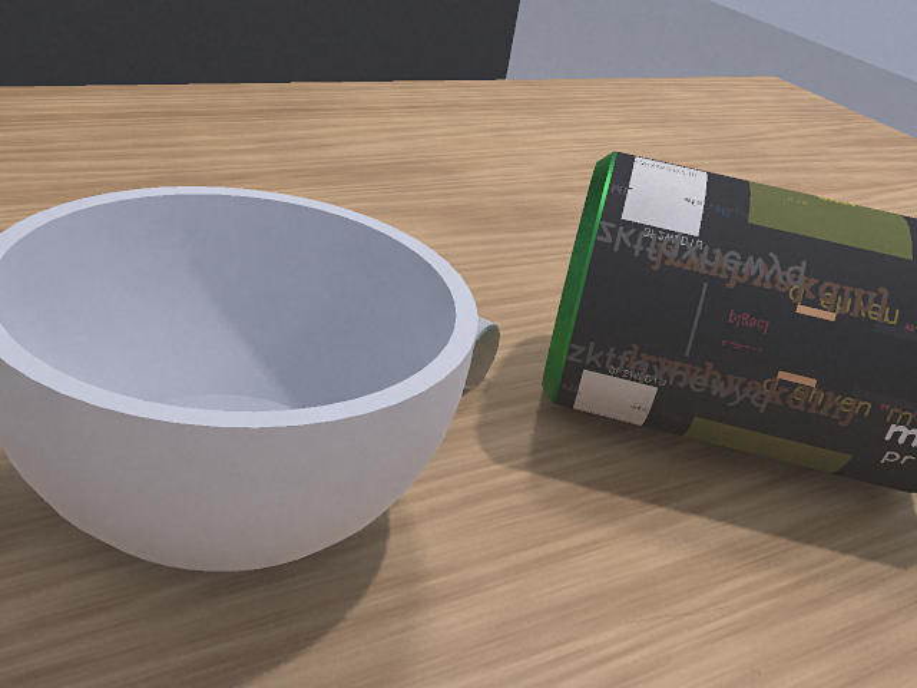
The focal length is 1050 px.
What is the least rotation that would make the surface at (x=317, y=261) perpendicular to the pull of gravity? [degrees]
84°

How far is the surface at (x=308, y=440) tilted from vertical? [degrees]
1°

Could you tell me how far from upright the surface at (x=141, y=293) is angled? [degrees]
15°

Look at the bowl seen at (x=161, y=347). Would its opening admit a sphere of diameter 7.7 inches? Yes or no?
no

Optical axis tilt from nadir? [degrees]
61°

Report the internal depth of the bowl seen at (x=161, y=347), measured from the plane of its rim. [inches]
1.9 inches

